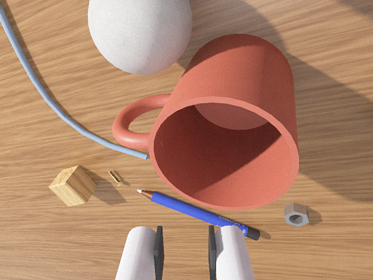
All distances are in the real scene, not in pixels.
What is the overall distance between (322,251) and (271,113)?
0.24m

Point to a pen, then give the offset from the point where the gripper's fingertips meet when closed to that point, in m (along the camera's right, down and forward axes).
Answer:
(199, 213), offset (0.014, 0.031, 0.165)

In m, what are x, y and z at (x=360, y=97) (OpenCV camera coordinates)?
(0.112, -0.027, 0.181)

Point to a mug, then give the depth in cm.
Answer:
(224, 135), 21.1 cm

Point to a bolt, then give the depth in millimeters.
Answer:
(118, 181), 295 millimeters

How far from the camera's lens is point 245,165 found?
0.599 ft

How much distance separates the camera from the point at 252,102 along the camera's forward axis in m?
0.12

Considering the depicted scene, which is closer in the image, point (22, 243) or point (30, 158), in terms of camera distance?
point (30, 158)

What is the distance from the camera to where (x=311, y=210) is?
25.5cm

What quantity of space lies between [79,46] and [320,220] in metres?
0.26

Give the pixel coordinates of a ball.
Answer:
[140, 32]

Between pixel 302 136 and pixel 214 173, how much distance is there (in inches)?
3.08

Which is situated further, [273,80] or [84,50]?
[84,50]

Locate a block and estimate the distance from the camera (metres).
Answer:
(73, 186), 0.288 metres

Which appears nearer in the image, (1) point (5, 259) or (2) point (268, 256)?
(2) point (268, 256)

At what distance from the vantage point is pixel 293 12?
161 millimetres

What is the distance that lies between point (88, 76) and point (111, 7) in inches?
4.12

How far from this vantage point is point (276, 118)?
0.386 ft

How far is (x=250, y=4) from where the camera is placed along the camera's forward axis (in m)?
0.16

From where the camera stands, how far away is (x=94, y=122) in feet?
0.84

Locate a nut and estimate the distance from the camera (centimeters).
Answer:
(296, 218), 26.0 centimeters

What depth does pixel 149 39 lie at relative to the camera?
0.14 meters

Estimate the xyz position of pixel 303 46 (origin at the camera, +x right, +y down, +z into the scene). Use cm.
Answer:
(7.1, -5.6, 17.1)
